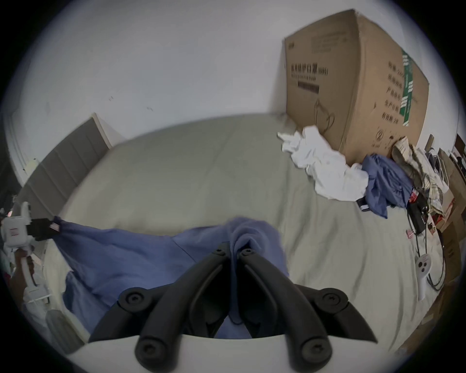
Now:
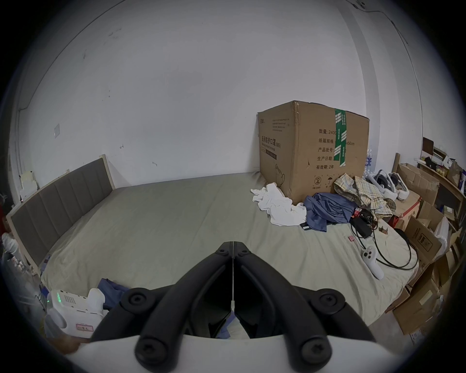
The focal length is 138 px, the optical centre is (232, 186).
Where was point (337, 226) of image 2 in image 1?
[396, 211]
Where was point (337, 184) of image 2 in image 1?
[399, 148]
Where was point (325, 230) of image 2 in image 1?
[386, 216]
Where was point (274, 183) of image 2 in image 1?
[315, 128]
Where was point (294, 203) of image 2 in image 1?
[348, 163]
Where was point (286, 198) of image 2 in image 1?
[335, 152]
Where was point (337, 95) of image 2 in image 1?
out of view
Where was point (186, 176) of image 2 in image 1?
[189, 119]
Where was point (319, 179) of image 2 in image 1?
[381, 135]
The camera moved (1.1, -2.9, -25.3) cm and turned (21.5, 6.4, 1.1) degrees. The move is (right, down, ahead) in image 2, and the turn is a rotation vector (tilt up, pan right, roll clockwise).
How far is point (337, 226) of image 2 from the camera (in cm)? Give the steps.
Match in image 1: (396, 211)
Lens distortion: too large to triangulate
Depth ≈ 46.5 cm
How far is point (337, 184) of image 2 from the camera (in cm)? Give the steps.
Match in image 1: (399, 148)
Lens distortion: too large to triangulate
Depth ≈ 56.1 cm
